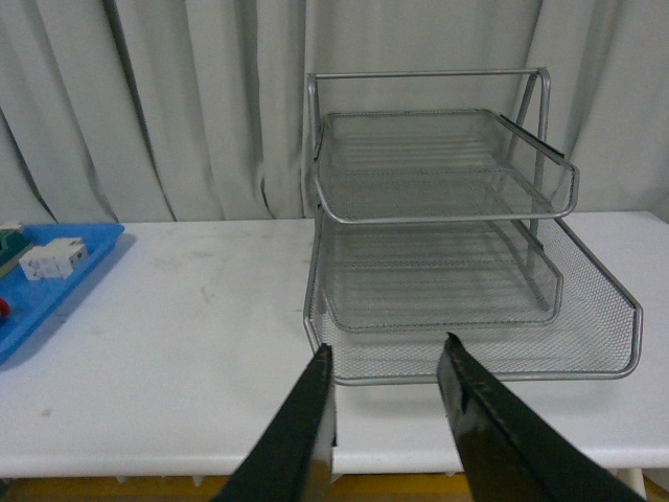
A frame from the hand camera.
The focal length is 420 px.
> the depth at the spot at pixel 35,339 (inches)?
The z-distance from the camera to the spot at pixel 35,339 is 19.8 inches.
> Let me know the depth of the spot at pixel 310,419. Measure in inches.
The estimated depth of the spot at pixel 310,419 from the camera is 2.9 inches.
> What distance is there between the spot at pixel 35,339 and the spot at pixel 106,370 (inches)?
From the spot at pixel 35,339 to the spot at pixel 106,370 it is 4.9 inches.
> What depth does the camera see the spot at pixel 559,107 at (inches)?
The distance from the camera to the spot at pixel 559,107 is 24.8 inches.
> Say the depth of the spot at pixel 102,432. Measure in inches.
From the lens, the spot at pixel 102,432 is about 15.4 inches away.
